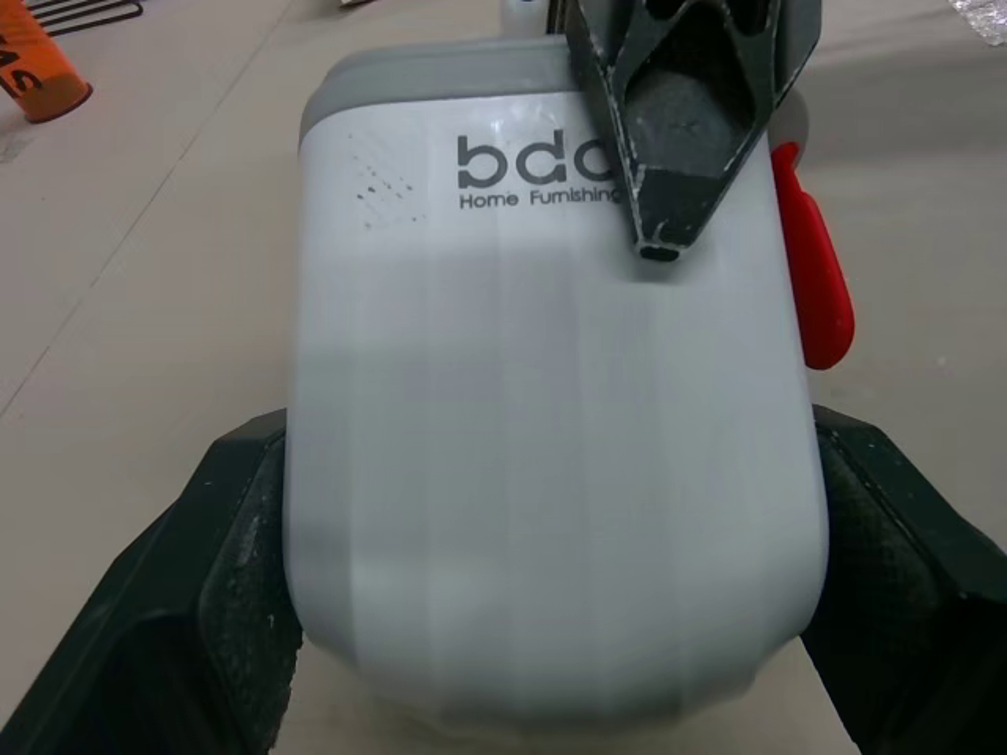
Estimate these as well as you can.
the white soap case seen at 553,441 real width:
0.06m
